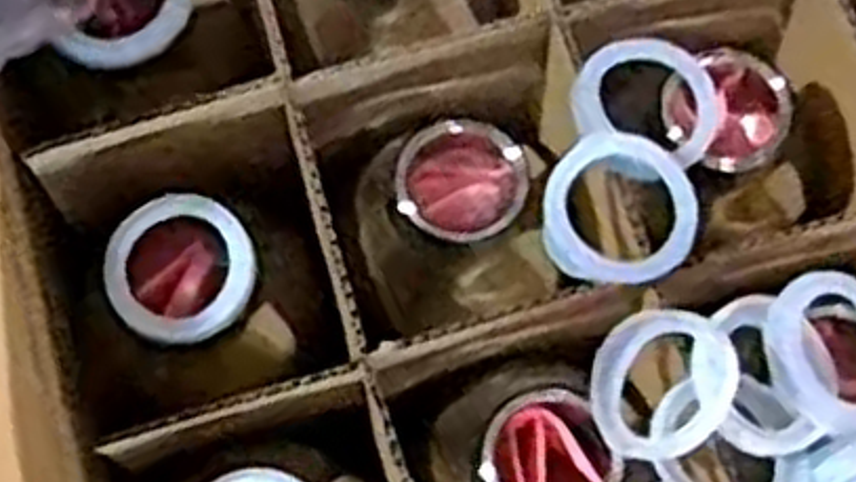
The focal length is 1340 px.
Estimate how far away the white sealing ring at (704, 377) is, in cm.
48.3
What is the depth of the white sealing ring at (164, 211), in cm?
51.8
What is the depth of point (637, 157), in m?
0.502
